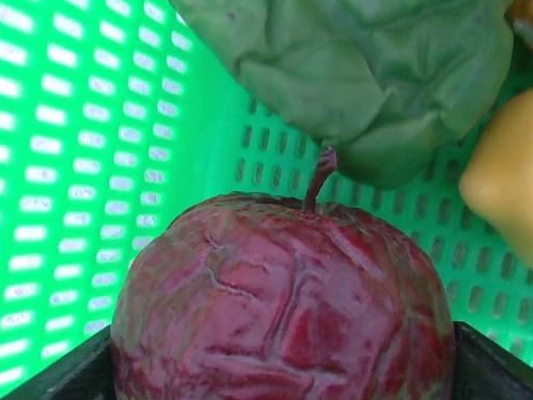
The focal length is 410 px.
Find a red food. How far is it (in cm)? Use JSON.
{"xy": [279, 321], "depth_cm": 6.5}
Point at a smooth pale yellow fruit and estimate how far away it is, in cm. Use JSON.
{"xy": [527, 176], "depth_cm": 8.3}
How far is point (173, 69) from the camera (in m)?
0.122
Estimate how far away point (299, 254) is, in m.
0.071
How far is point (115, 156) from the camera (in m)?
0.111
